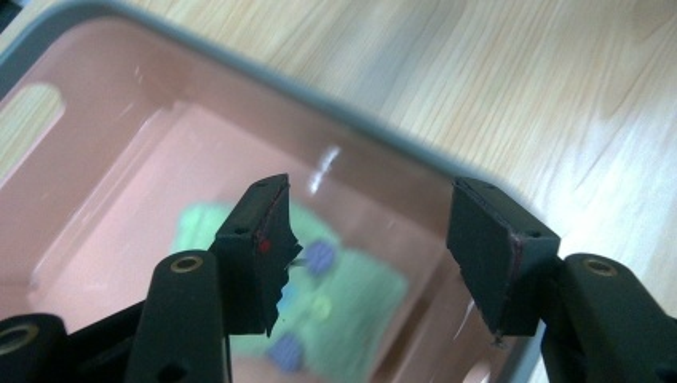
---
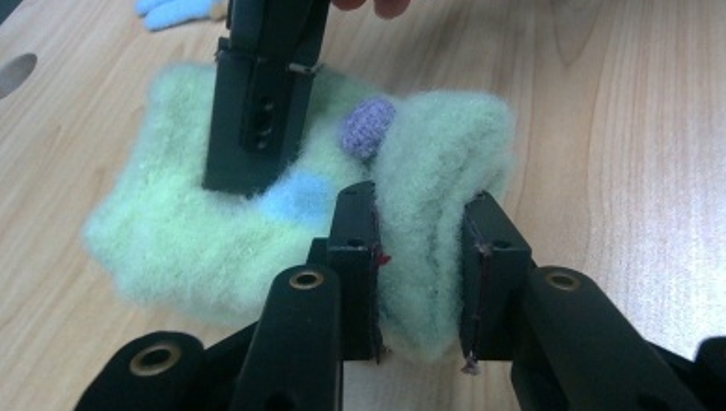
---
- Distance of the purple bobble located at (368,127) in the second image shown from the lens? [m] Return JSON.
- {"answer_m": 0.098}
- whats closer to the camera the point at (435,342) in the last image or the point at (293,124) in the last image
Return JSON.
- {"answer": "point at (435,342) in the last image"}
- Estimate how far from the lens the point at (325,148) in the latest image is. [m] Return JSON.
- {"answer_m": 0.103}
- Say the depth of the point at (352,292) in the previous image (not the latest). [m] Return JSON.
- {"answer_m": 0.161}
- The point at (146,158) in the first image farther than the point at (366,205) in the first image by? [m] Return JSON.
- {"answer_m": 0.034}
